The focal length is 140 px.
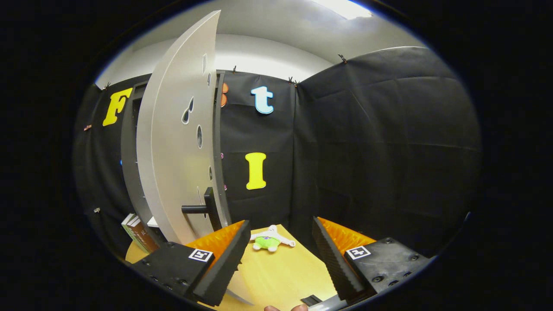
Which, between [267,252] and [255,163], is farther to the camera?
[255,163]

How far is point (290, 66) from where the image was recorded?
46.11 inches

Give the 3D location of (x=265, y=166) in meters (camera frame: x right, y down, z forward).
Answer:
(-0.113, 0.048, 1.088)

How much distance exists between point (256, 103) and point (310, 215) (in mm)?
1097

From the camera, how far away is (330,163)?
865 millimetres

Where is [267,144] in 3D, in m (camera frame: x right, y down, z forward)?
(-0.093, -0.143, 1.080)

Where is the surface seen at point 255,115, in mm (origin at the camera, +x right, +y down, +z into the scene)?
(-180, -393, 1016)

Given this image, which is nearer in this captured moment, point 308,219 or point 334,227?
point 334,227

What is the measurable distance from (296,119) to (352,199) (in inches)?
32.68

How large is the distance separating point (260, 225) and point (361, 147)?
1.052 meters

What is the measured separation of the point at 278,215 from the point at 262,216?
150mm

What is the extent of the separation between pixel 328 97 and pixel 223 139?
786 millimetres

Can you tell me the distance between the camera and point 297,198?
3.746 ft

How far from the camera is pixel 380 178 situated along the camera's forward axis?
0.560m

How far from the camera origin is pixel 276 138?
1.108 m

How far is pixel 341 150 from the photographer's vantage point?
77.9 centimetres

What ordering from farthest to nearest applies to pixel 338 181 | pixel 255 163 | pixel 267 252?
pixel 255 163, pixel 338 181, pixel 267 252

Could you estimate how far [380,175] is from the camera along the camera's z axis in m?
0.563

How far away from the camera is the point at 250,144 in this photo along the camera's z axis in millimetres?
1020

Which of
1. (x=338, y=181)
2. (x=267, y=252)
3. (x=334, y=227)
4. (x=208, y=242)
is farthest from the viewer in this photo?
(x=338, y=181)

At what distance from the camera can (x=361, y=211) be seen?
651 mm

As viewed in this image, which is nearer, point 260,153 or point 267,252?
point 267,252

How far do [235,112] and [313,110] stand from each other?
0.566m
